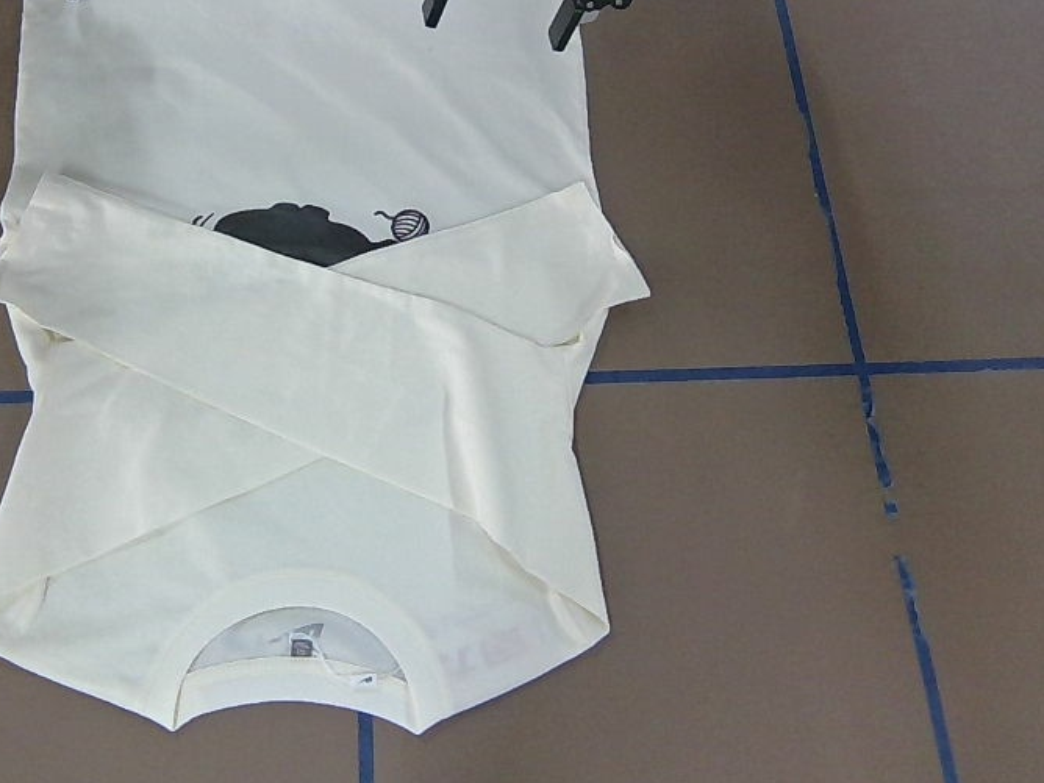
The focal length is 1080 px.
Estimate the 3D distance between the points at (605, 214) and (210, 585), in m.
0.424
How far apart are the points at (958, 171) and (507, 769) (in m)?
0.621
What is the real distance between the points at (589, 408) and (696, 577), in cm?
14.4
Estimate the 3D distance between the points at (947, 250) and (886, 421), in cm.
16.9
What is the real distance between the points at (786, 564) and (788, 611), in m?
0.032
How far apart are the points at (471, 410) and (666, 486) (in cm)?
15.7
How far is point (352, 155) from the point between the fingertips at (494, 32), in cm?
22.6
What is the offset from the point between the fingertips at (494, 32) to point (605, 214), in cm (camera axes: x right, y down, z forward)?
10.3, 11.9, 17.2
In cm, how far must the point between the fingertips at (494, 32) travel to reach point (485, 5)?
26.9
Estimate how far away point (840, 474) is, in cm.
81.9
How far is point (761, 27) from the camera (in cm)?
99.4
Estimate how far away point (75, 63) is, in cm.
93.8
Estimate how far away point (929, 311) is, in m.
0.880
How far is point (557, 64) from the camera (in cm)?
96.3
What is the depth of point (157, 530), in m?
0.778
